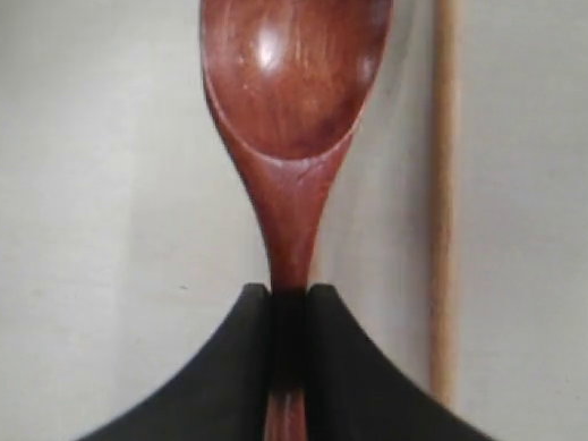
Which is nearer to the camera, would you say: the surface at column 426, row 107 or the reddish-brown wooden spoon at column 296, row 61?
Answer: The reddish-brown wooden spoon at column 296, row 61.
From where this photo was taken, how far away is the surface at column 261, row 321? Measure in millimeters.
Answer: 100 millimeters.
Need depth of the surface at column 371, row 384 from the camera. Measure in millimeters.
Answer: 81 millimeters.
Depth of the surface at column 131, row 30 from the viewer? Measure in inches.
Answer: 5.4 inches.
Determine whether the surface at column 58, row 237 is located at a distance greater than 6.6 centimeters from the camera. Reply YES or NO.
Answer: YES.
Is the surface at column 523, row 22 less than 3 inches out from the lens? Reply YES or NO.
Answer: NO.
